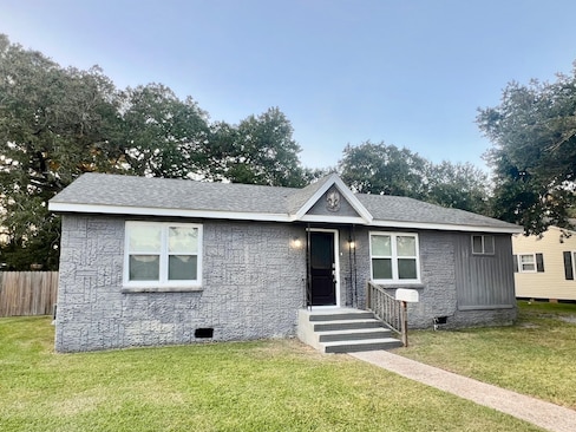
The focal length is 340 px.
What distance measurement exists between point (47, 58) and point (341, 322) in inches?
883

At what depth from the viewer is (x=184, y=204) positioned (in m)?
7.83

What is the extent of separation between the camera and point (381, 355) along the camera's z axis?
686 centimetres

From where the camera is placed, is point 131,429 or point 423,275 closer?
point 131,429

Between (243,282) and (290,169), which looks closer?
(243,282)

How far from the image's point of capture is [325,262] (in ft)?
30.6

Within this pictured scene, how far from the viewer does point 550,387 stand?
5.15 meters

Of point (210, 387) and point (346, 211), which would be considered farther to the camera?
point (346, 211)

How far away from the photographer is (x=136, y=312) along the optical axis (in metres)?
7.16

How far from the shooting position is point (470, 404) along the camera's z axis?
4412 mm

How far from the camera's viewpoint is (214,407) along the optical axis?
157 inches

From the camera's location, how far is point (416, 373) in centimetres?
569

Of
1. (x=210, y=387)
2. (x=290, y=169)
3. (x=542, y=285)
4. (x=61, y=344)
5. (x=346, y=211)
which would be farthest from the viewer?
(x=290, y=169)

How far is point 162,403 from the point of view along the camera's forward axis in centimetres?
408

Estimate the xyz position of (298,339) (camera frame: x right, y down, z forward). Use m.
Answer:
(0.23, 3.07, 8.28)

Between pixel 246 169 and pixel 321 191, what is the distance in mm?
14636

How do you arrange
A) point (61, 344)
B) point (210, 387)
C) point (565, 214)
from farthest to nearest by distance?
1. point (565, 214)
2. point (61, 344)
3. point (210, 387)

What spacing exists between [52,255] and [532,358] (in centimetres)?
2085

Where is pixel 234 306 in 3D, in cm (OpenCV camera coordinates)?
(-132, 219, 800)

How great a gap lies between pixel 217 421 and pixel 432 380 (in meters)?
3.48

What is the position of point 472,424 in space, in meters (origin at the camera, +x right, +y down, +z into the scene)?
(2.02, 2.30, 3.81)

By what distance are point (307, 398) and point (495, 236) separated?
9.62 metres

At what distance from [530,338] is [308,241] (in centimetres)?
600
